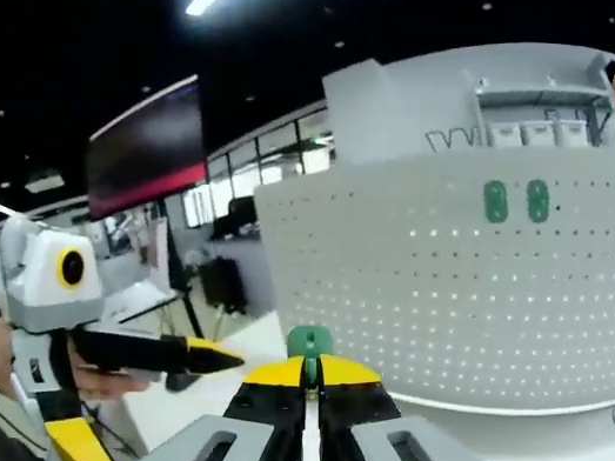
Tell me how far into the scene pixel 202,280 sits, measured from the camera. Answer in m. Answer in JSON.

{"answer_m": 2.676}

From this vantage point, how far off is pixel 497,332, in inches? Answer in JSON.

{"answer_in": 8.7}

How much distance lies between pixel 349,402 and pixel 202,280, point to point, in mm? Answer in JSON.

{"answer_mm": 2933}

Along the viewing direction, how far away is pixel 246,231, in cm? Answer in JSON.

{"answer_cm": 294.5}

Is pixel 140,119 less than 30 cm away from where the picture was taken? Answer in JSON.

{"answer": false}

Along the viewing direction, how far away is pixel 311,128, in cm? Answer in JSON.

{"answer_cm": 373.9}

